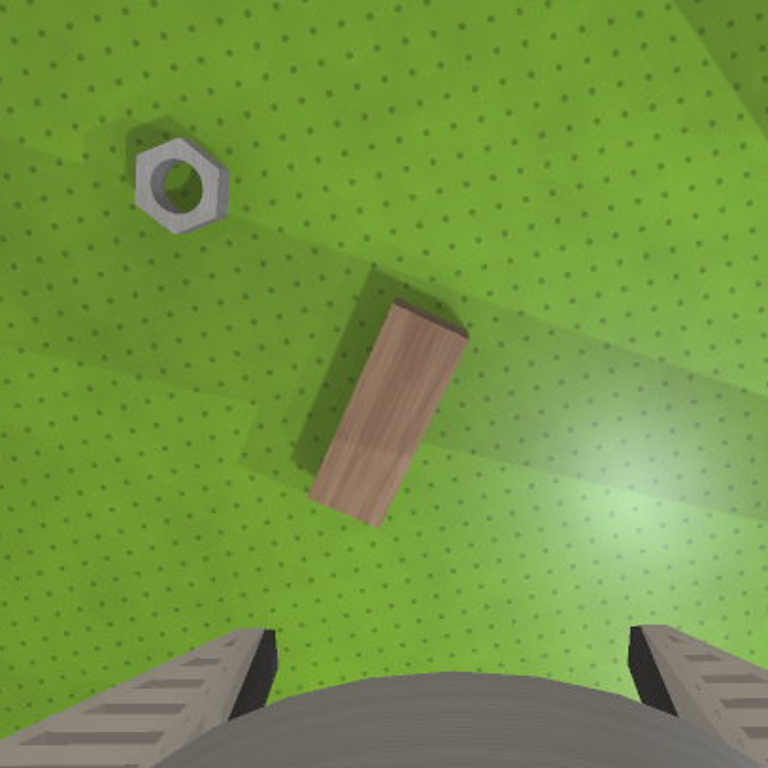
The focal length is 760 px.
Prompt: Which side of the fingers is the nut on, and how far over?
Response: left by 0.143 m

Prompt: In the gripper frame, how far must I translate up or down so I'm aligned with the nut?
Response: up by 0.069 m

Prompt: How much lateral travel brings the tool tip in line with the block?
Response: left by 0.031 m

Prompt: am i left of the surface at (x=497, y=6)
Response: yes

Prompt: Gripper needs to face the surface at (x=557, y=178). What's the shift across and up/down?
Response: right by 0.054 m; up by 0.077 m

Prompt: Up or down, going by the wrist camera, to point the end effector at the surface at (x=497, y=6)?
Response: up

